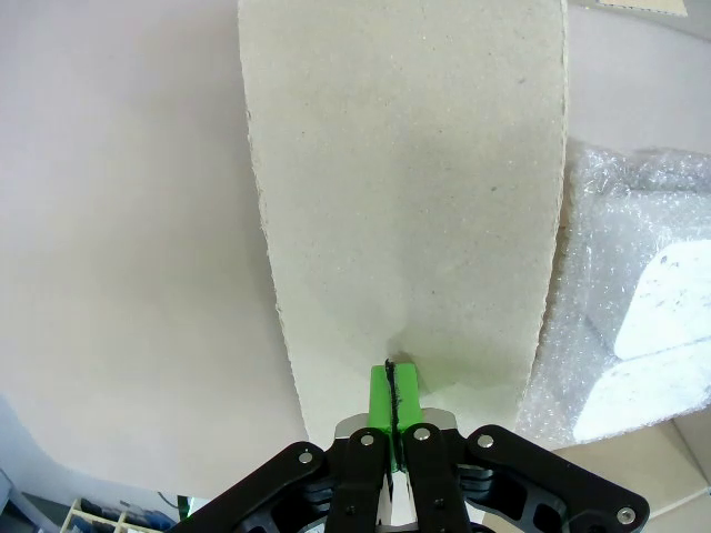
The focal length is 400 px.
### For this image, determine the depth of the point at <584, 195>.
It's 19.6 cm away.

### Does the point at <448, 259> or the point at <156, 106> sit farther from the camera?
The point at <156, 106> lies farther out.

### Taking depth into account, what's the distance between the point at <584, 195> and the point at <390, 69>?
The distance is about 15.2 cm.

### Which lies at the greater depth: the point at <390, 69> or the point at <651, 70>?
It's the point at <651, 70>.

